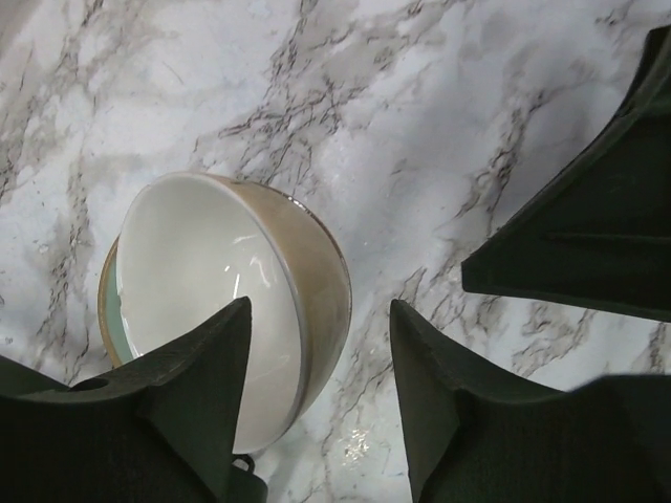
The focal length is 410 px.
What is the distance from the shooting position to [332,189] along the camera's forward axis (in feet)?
0.86

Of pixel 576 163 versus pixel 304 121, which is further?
pixel 304 121

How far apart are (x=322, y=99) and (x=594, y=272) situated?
0.19m

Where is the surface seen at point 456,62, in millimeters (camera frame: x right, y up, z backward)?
(77, 127, -268)

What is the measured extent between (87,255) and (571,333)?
0.32m

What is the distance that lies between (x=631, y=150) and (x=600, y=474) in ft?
0.39

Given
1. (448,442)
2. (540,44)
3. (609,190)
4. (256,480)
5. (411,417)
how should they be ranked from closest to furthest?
(448,442)
(411,417)
(609,190)
(256,480)
(540,44)

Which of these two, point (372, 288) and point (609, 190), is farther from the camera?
point (372, 288)

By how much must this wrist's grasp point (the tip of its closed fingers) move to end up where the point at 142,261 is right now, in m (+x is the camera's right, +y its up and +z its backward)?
(-0.084, 0.017, -0.040)

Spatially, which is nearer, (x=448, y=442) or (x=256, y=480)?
(x=448, y=442)

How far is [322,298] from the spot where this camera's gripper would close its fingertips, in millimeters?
4

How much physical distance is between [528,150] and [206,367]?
25.5 centimetres

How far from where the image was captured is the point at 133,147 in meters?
0.25

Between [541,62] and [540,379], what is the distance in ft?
0.70

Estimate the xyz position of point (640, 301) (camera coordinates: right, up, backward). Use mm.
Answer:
(95, -14, -128)

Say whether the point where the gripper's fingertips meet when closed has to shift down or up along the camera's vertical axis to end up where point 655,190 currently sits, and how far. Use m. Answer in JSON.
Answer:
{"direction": "up", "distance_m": 0.039}

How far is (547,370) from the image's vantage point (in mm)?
273

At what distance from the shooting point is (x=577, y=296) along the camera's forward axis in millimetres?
141

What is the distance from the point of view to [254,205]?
0.463 feet

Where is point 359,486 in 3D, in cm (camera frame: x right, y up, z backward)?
(1.3, -14.9, -26.5)

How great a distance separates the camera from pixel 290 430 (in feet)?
0.86

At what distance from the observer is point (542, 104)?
0.27 meters

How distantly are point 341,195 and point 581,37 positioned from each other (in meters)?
0.20

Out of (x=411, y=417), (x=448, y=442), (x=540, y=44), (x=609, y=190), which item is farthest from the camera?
(x=540, y=44)

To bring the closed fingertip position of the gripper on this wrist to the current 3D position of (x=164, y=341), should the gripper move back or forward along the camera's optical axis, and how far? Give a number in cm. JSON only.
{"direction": "forward", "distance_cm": 4.9}

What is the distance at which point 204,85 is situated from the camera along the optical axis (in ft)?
0.84

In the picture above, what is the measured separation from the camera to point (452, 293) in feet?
0.88
